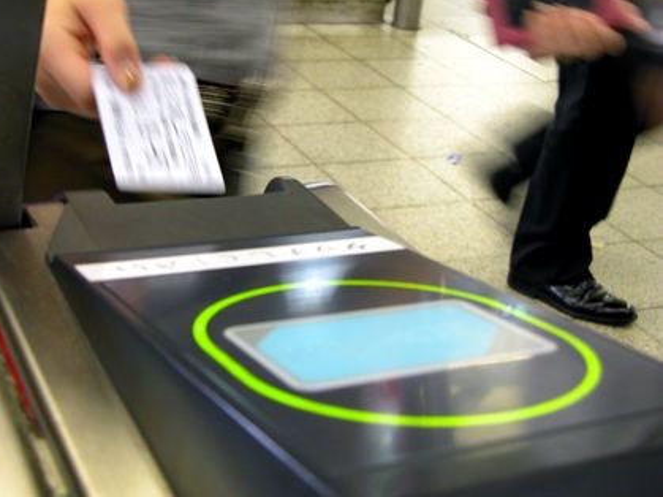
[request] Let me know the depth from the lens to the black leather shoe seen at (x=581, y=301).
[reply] 275.5cm
